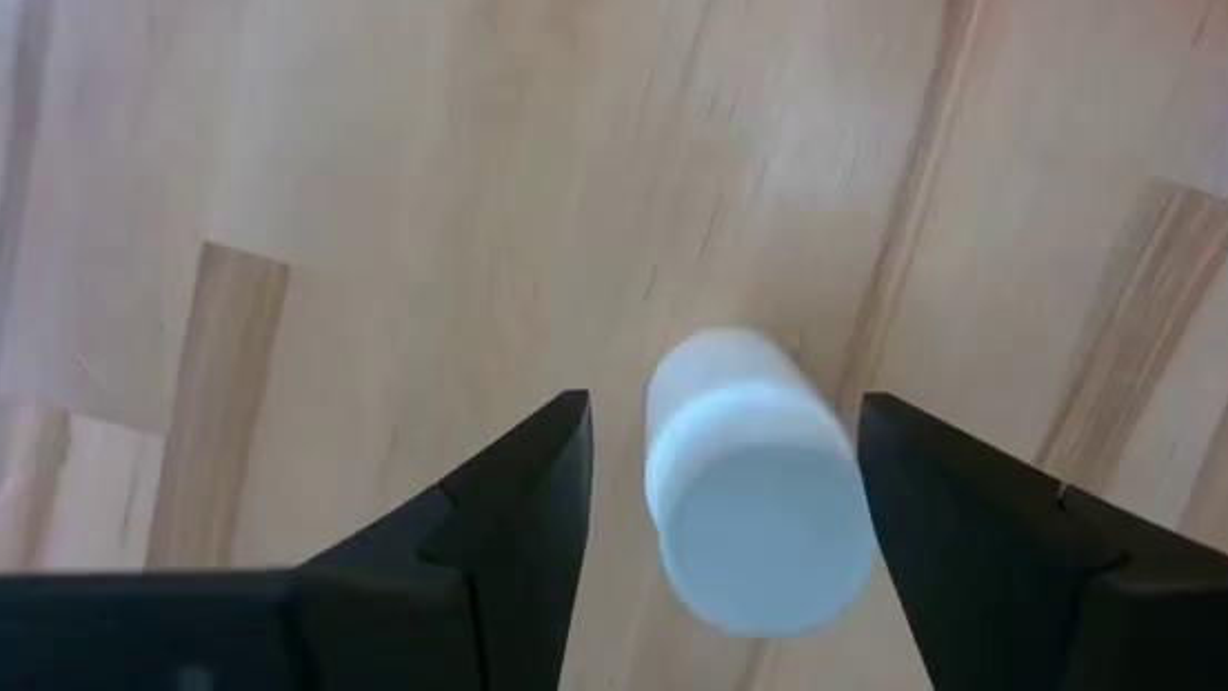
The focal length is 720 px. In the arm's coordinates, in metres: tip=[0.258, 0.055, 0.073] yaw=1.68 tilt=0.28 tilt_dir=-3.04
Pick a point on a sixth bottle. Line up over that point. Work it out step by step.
Sixth bottle: at (758, 481)
Going straight down, the gripper lands at: (725, 411)
Error right in the picture ~ 0.005 m
Error up in the picture ~ -0.011 m
Picture right, in the arm's axes = (cos(yaw), sin(yaw)) = (cos(1.68), sin(1.68)) = (-0.109, 0.994)
Picture up, in the arm's axes = (-sin(yaw), cos(yaw)) = (-0.994, -0.109)
Move = error right * picture right + error up * picture up = 0.005 * (-0.109, 0.994) + (-0.011) * (-0.994, -0.109) = (0.010, 0.006) m
New position = tip + move = (0.258, 0.055) + (0.010, 0.006) = (0.268, 0.061) m
Length of the move = sqrt(0.010**2 + 0.006**2) = 0.012 m
Lined up before moving (within 0.02 m)? 0.012 < 0.02, so yes
